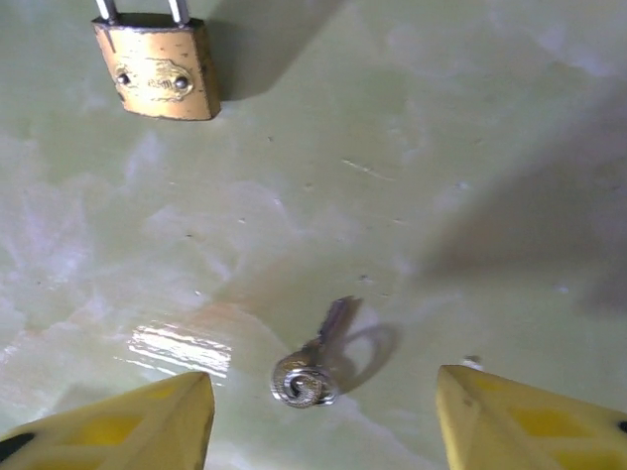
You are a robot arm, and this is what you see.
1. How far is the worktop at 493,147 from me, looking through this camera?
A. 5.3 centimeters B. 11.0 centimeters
B. 11.0 centimeters
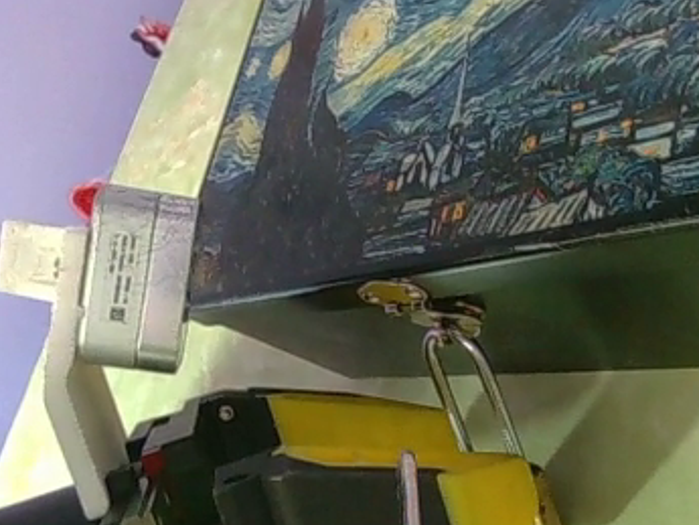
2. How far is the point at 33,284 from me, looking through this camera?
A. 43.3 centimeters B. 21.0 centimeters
B. 21.0 centimeters
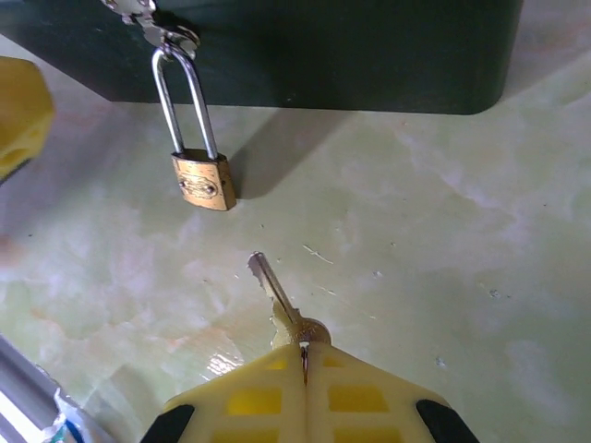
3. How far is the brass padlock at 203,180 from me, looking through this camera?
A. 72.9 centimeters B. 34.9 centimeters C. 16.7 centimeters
C. 16.7 centimeters
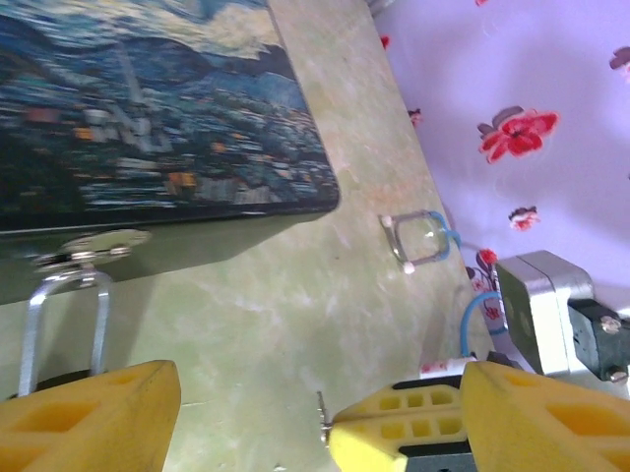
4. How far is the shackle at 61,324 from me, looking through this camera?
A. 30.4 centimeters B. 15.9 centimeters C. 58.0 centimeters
B. 15.9 centimeters
